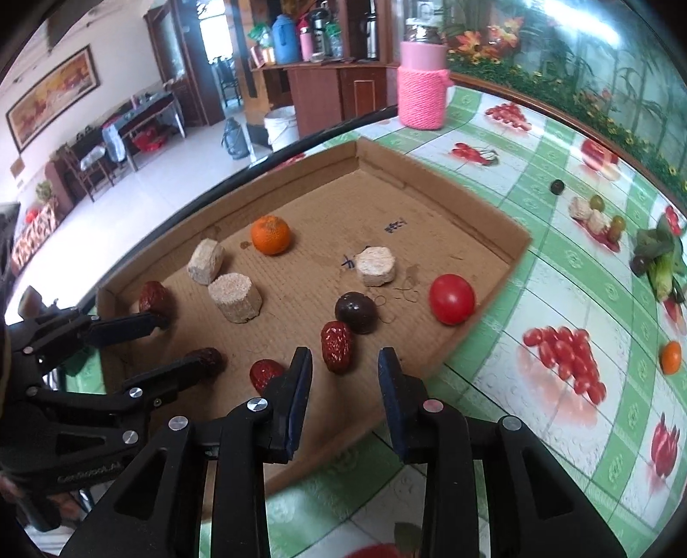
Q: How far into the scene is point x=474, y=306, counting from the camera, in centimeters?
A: 14.7 cm from the camera.
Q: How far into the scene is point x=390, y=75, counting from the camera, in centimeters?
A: 103.3 cm from the camera.
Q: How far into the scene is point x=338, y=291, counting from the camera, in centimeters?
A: 18.3 cm from the camera.
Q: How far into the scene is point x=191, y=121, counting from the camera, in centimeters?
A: 291.2 cm from the camera.
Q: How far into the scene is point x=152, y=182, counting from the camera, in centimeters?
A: 204.0 cm from the camera.
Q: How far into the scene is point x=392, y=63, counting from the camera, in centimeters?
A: 99.0 cm from the camera.
